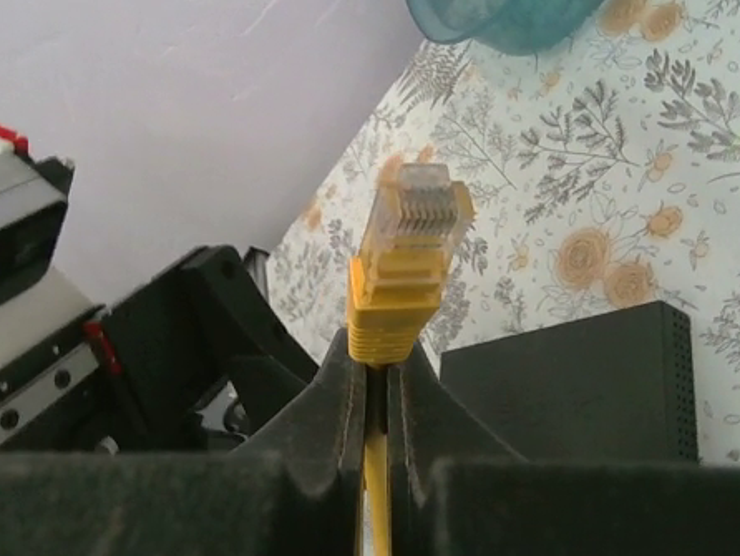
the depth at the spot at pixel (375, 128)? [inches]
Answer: roughly 27.2 in
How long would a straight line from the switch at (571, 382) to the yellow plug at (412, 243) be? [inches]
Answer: roughly 10.5 in
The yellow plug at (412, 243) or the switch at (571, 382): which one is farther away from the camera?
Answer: the switch
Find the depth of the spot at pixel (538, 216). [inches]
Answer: roughly 17.0 in
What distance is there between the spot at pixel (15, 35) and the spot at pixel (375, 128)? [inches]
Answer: roughly 14.6 in
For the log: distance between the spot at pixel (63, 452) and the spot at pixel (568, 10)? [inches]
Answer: roughly 16.0 in
